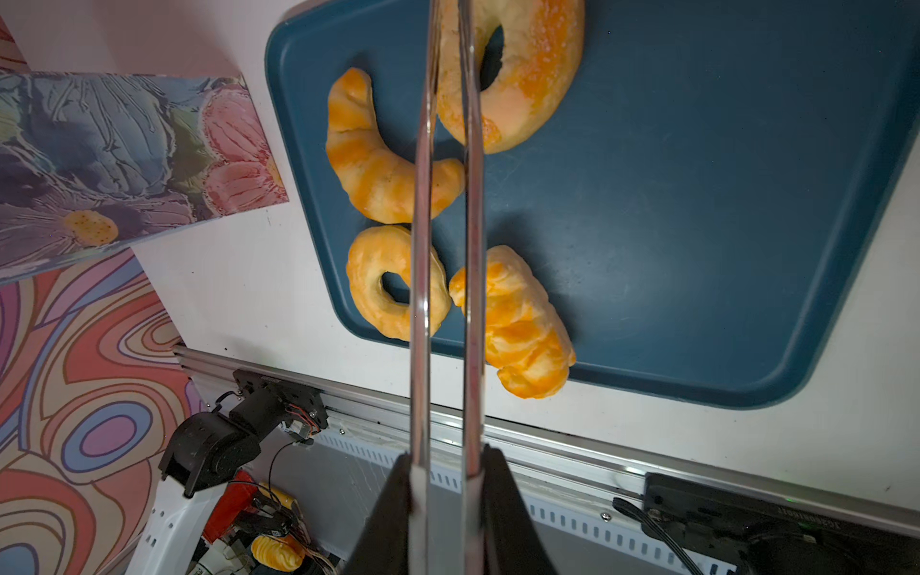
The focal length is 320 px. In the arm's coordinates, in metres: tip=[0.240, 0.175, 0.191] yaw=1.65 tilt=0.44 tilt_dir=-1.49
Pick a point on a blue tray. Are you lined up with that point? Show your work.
Blue tray: pixel (688, 204)
Where the gripper would land: (549, 256)
Gap right in the picture ≈ 0.075 m
Gap up in the picture ≈ 0.044 m
Picture right, in the arm's axes = (cos(yaw), sin(yaw)) = (cos(1.65), sin(1.65)) = (-0.079, 0.997)
Picture up, in the arm's axes = (-sin(yaw), cos(yaw)) = (-0.997, -0.079)
Move = gap right · picture right + gap up · picture up = 0.075 · (-0.079, 0.997) + 0.044 · (-0.997, -0.079) = (-0.050, 0.071) m
Target = tip + move = (0.240, 0.175) + (-0.050, 0.071) = (0.190, 0.246) m
Distance to move = √((-0.050)² + 0.071²) = 0.087 m
Lined up (within 0.02 m)? 0.087 ≥ 0.02, so no
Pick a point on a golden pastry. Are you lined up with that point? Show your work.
Golden pastry: pixel (375, 174)
Where the gripper would land: (549, 256)
Gap right in the picture ≈ -0.122 m
Gap up in the picture ≈ 0.052 m
Picture right, in the arm's axes = (cos(yaw), sin(yaw)) = (cos(1.65), sin(1.65)) = (-0.079, 0.997)
Picture up, in the arm's axes = (-sin(yaw), cos(yaw)) = (-0.997, -0.079)
Move = gap right · picture right + gap up · picture up = -0.122 · (-0.079, 0.997) + 0.052 · (-0.997, -0.079) = (-0.042, -0.126) m
Target = tip + move = (0.240, 0.175) + (-0.042, -0.126) = (0.198, 0.049) m
Distance to move = √((-0.042)² + (-0.126)²) = 0.133 m
Lined up (within 0.02 m)? 0.133 ≥ 0.02, so no
